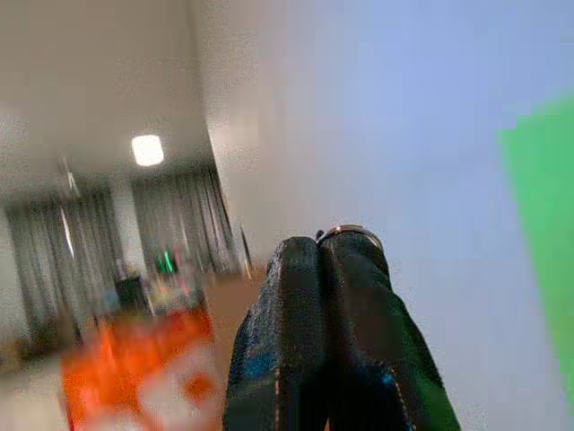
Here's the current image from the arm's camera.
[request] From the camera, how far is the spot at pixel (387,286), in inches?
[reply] 2.8
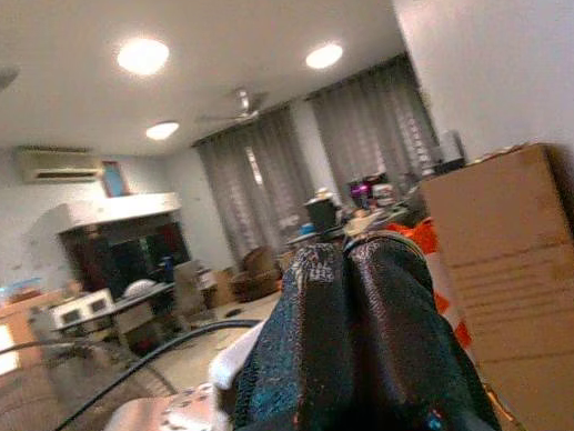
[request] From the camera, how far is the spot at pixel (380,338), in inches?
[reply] 2.5
